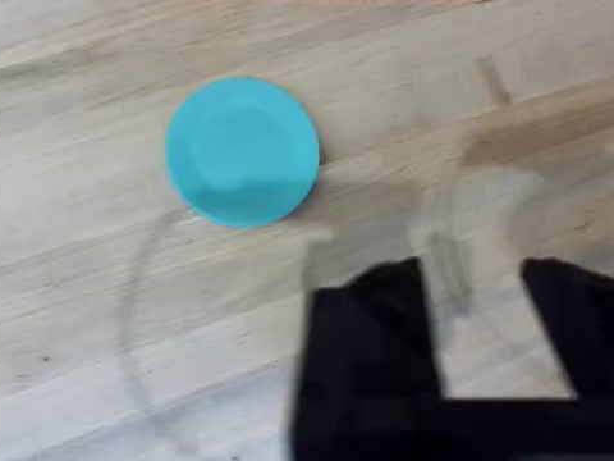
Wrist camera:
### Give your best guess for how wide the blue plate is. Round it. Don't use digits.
Four inches

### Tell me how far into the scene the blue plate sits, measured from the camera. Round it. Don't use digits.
Fourteen inches

